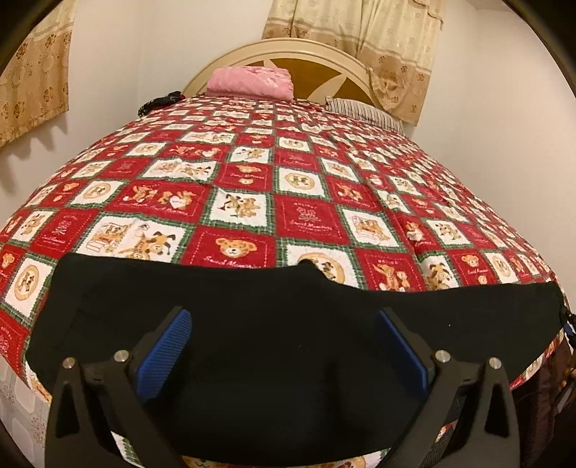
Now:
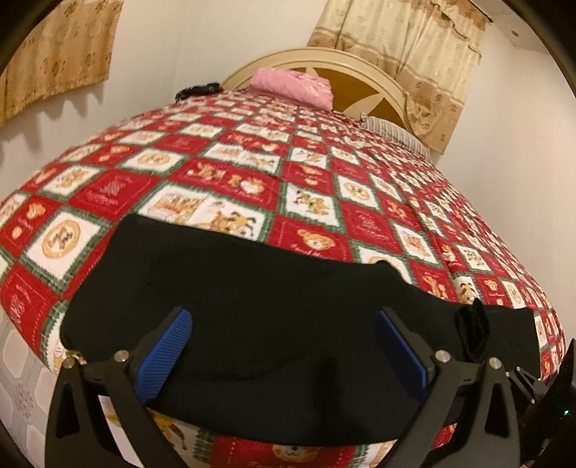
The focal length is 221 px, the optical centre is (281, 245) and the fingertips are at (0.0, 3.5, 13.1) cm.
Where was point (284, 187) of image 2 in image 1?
[214, 194]
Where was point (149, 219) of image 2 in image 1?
[77, 256]
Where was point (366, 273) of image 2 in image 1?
[276, 279]
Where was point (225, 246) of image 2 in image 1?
[129, 271]
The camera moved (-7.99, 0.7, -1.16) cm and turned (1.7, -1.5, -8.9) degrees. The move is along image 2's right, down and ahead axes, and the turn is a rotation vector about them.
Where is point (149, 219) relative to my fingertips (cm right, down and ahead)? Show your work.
Match in image 1: (77, 256)
Lens distortion: too large to triangulate
Estimated depth ≈ 15.9 cm
Right of the camera ≈ -10.9 cm
Down from the camera ≈ -2.2 cm
From the fingertips = (right, down, depth) - fingertips = (-10.9, -2.2, 15.9) - (0.0, 3.5, 13.1) = (-10.9, -5.7, 2.8) cm
Would the fingertips close on that exact spot? no
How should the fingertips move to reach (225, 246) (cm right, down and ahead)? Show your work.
Match in image 1: (129, 271)
Lens distortion: too large to triangulate
Estimated depth ≈ 16.5 cm
Right of the camera = (x - centre x) · depth / focal length = (225 - 281) · 16.5 / 221 = -4.2 cm
Down from the camera = (y - centre y) · depth / focal length = (246 - 245) · 16.5 / 221 = 0.1 cm
From the fingertips = (right, down, depth) - fingertips = (-4.2, 0.1, 16.5) - (0.0, 3.5, 13.1) = (-4.2, -3.4, 3.4) cm
Would the fingertips close on that exact spot? no
